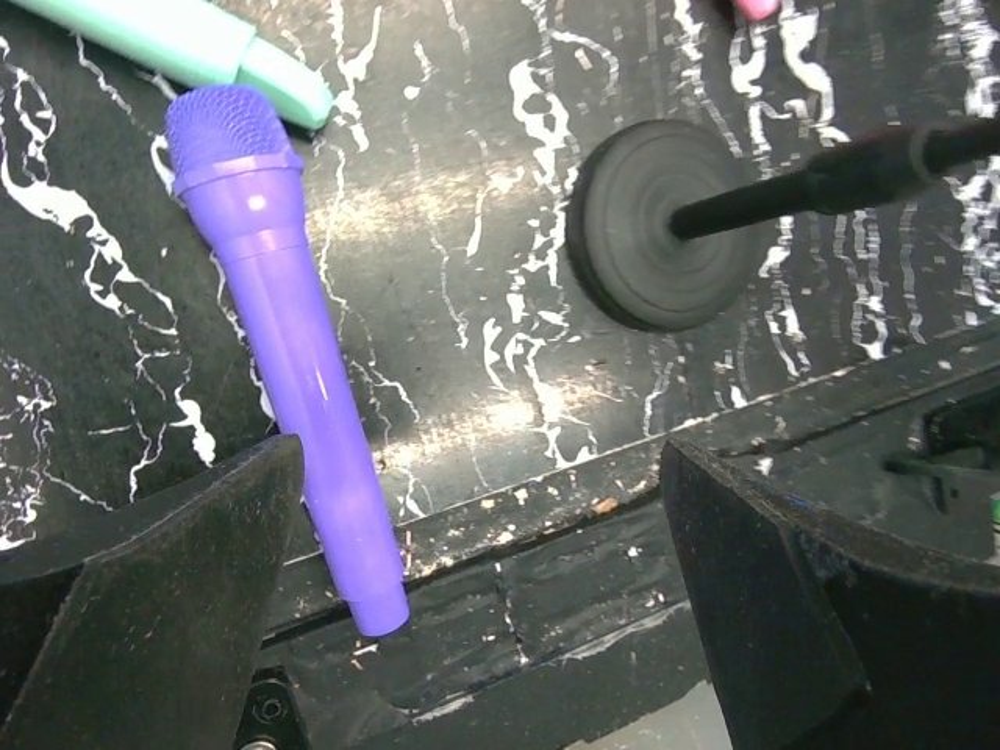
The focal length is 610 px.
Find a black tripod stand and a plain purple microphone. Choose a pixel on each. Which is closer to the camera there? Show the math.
Black tripod stand: at (664, 242), depth ≈ 30.6 cm
Plain purple microphone: at (238, 167), depth ≈ 22.1 cm
Depths: 22.1 < 30.6
Closer to the camera: plain purple microphone
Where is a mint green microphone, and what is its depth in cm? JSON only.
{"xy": [189, 39], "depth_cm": 22.8}
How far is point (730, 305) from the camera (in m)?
0.342
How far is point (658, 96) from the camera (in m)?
0.319
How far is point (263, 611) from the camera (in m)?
0.126
